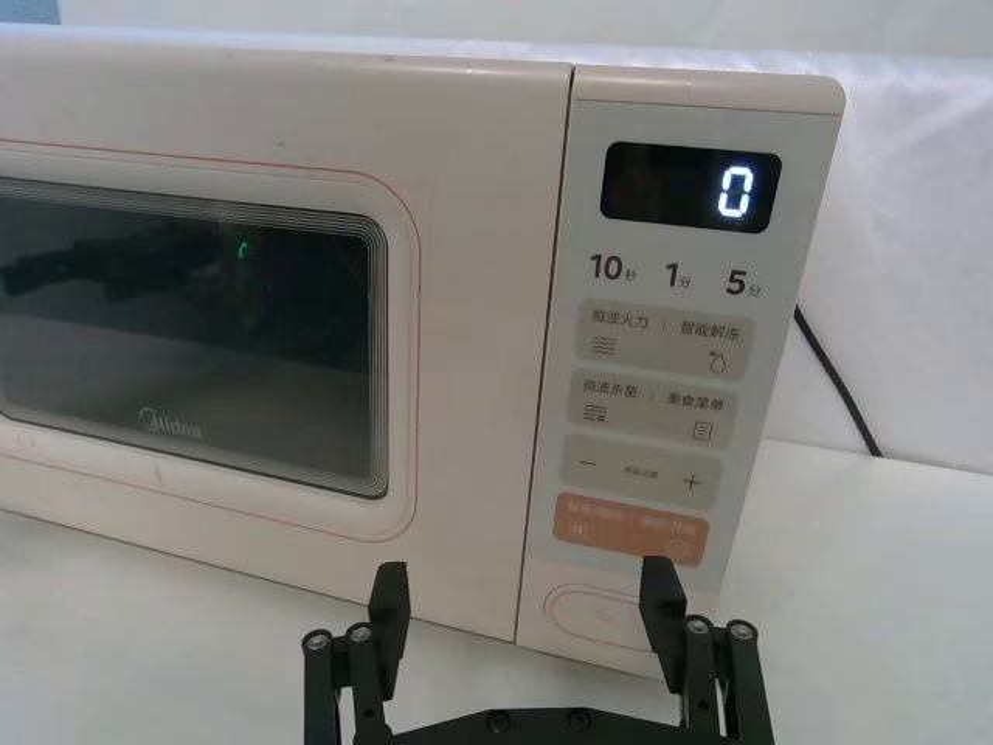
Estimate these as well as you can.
Prompt: More than 0.92 cm wide: is that true of the button at 688,342? Reply YES or NO.
Response: YES

Prompt: Sanity check: how long is the button at 688,342 really? Tell me briefly.
Response: Estimated 5.7 cm.

Prompt: Can you tell how far the button at 688,342 is from the camera? Tell me briefly.
Response: Maybe 20.7 cm.

